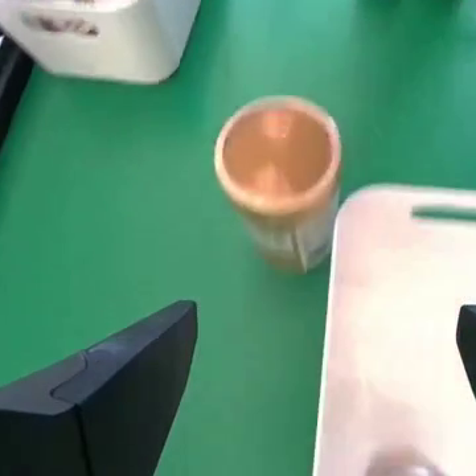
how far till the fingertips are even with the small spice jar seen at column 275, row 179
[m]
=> 0.115 metres
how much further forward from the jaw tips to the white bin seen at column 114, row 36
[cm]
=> 24.7 centimetres
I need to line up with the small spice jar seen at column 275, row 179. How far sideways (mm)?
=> Left by 17 millimetres
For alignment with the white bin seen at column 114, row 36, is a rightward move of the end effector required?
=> No
